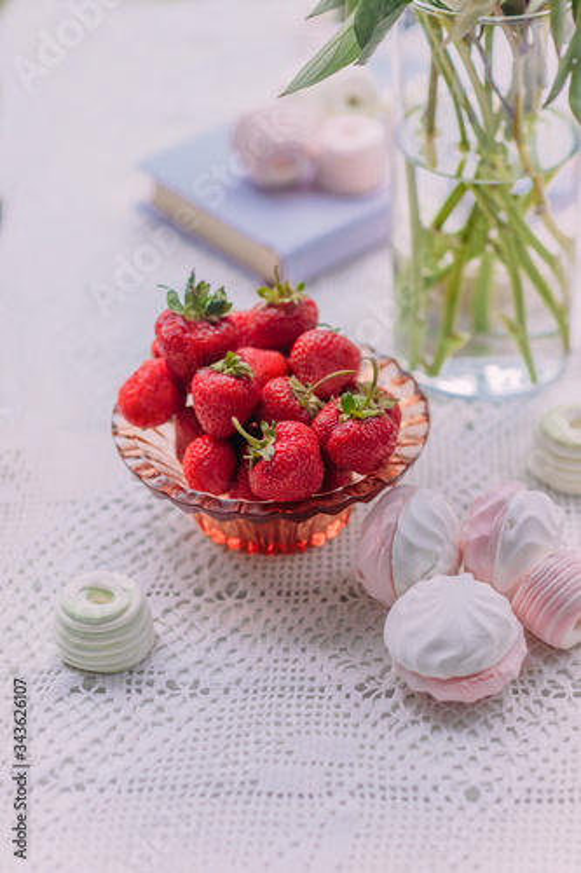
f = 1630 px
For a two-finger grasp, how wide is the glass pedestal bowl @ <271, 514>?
Roughly 12.3cm.
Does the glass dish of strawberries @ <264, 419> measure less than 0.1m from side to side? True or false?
false
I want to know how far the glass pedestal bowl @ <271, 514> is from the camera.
It's roughly 70.0cm from the lens.
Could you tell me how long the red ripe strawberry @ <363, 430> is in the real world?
I make the red ripe strawberry @ <363, 430> about 4.7cm.
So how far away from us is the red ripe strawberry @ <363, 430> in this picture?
Maybe 69.4cm.
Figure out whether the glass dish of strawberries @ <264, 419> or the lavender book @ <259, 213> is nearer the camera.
The glass dish of strawberries is the nearer one.
